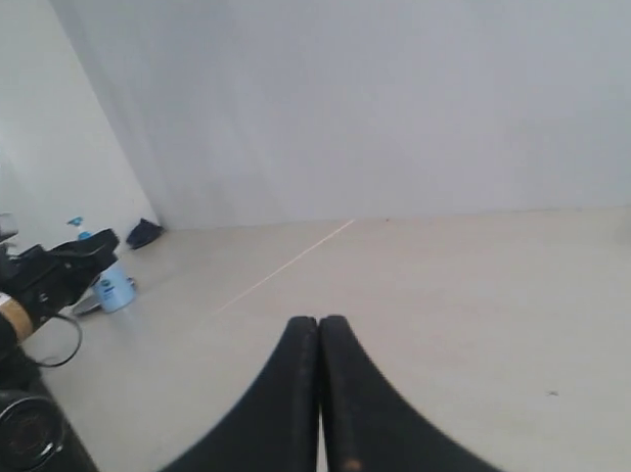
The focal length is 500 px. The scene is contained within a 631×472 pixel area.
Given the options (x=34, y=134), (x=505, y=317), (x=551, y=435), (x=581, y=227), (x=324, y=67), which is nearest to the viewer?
(x=551, y=435)

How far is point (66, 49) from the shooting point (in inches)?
68.59

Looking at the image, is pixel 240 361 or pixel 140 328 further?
pixel 140 328

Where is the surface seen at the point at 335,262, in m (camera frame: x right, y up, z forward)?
(0.041, -0.052, 1.017)

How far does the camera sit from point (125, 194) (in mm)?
1930

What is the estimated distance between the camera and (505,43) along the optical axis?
744 millimetres

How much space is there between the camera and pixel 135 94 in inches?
63.59

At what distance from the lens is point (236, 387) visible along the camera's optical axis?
0.703m

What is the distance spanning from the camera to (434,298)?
71.7cm

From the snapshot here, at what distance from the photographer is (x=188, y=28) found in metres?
1.252

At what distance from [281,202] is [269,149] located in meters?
0.167

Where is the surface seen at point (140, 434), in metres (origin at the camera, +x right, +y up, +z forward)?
(-0.233, -0.264, 0.690)

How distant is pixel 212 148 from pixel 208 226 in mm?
427

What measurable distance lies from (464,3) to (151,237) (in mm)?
1627

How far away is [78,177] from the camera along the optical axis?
5.914 ft

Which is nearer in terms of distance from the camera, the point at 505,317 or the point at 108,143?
the point at 505,317

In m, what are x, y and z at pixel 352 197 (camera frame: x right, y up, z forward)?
(0.086, 0.090, 1.171)

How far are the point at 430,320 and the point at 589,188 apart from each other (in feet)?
1.137

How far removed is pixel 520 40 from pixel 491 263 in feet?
1.073

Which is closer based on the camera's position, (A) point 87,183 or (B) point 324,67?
(B) point 324,67

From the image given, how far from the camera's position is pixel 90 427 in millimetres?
772

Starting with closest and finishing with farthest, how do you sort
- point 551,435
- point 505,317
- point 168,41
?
point 551,435
point 505,317
point 168,41

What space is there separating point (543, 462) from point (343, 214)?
860 mm
